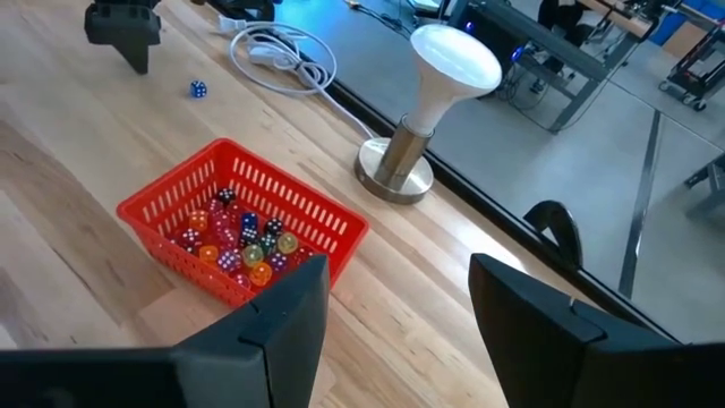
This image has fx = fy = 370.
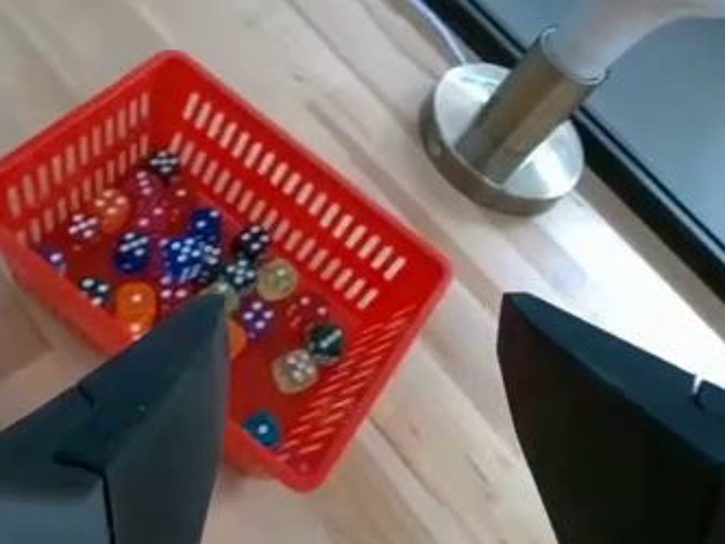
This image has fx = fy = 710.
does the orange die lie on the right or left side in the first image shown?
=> left
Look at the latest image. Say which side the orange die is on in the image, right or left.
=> left
